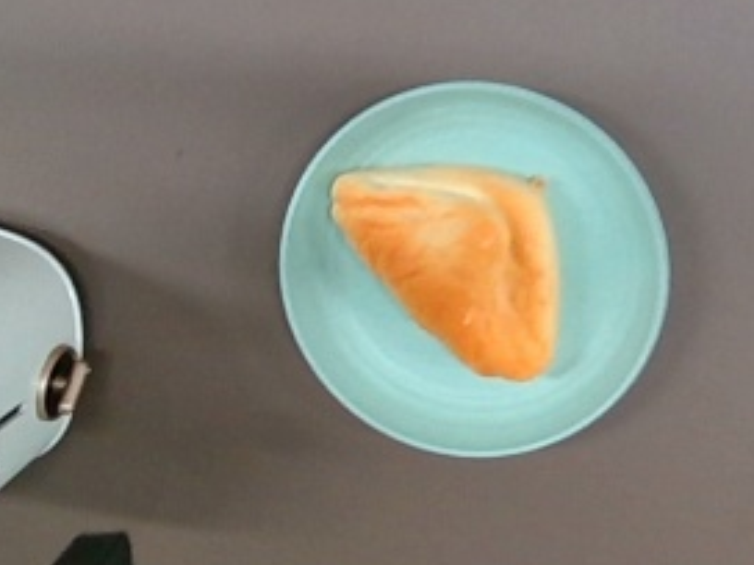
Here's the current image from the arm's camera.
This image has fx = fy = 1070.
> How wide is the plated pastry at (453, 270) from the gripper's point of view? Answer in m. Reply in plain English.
My estimate is 0.092 meters.
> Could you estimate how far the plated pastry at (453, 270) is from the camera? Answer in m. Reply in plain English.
0.524 meters.
